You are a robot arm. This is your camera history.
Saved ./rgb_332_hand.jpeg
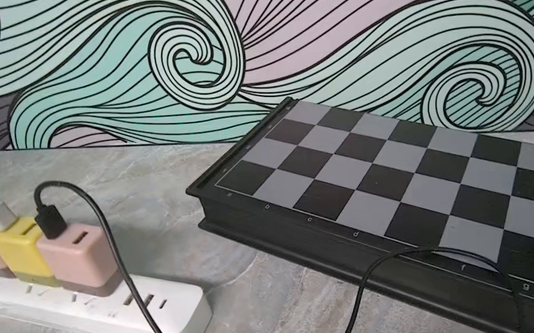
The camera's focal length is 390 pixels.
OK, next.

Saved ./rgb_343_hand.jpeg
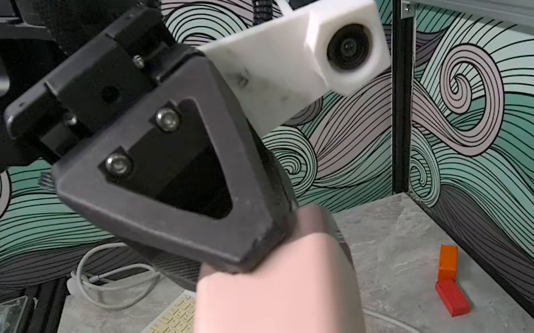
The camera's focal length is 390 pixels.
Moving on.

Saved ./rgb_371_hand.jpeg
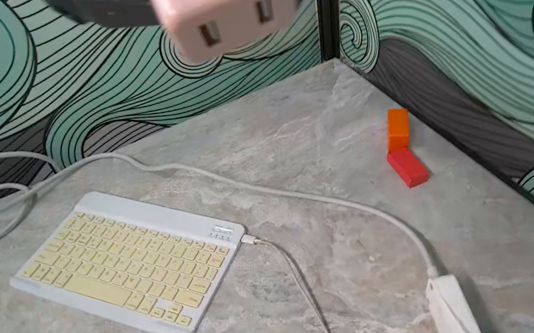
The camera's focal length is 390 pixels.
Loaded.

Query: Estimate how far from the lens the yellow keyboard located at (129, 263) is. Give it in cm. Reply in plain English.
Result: The range from the camera to the yellow keyboard located at (129, 263) is 49.3 centimeters.
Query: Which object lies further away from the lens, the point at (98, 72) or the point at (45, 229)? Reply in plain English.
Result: Between the point at (98, 72) and the point at (45, 229), the greater distance from the camera belongs to the point at (98, 72).
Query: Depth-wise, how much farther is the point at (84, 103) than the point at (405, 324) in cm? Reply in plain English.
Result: Compared with the point at (405, 324), the point at (84, 103) is farther from the lens by 30.8 centimeters.
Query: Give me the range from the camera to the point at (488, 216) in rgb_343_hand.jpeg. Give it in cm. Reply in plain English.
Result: Measured from the camera, the point at (488, 216) in rgb_343_hand.jpeg is 62.5 centimeters away.
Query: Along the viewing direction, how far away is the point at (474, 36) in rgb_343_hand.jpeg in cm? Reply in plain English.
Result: From where the picture was taken, the point at (474, 36) in rgb_343_hand.jpeg is about 60.1 centimeters away.
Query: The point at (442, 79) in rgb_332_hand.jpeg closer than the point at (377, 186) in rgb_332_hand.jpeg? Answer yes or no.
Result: no
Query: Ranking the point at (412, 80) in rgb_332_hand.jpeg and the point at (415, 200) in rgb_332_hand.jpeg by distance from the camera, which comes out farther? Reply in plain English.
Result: Of the point at (412, 80) in rgb_332_hand.jpeg and the point at (415, 200) in rgb_332_hand.jpeg, the more remote from the camera is the point at (412, 80) in rgb_332_hand.jpeg.
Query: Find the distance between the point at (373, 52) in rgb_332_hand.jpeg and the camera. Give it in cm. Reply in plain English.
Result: The point at (373, 52) in rgb_332_hand.jpeg has a depth from the camera of 45.4 centimeters.
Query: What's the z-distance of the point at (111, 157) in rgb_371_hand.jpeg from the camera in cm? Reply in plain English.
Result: Seen from the camera, the point at (111, 157) in rgb_371_hand.jpeg lies at a depth of 65.8 centimeters.
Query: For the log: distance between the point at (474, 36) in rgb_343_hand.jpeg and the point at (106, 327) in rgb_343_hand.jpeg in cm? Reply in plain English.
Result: The segment joining the point at (474, 36) in rgb_343_hand.jpeg and the point at (106, 327) in rgb_343_hand.jpeg has a length of 75.5 centimeters.
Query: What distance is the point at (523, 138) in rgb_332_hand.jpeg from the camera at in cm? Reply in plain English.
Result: The estimated depth of the point at (523, 138) in rgb_332_hand.jpeg from the camera is 44.4 centimeters.
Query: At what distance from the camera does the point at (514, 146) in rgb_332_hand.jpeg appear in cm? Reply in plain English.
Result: Relative to the camera, the point at (514, 146) in rgb_332_hand.jpeg sits at a depth of 33.2 centimeters.
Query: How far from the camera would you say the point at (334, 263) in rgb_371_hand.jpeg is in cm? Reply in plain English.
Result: The distance between the lens and the point at (334, 263) in rgb_371_hand.jpeg is 43.7 centimeters.
